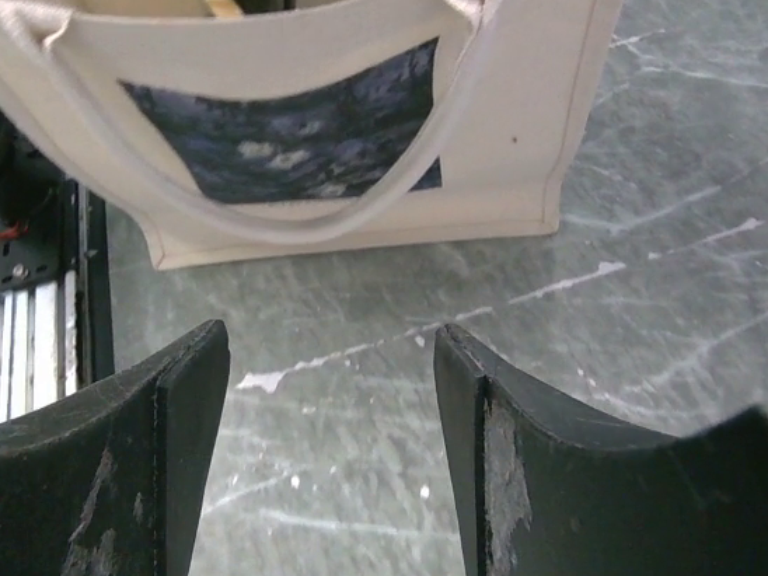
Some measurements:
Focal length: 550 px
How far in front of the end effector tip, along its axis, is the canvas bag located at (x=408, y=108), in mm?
approx. 178mm

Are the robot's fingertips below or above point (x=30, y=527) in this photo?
above

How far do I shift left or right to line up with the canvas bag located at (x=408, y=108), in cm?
3.3cm right

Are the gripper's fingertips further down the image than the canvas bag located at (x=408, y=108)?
yes

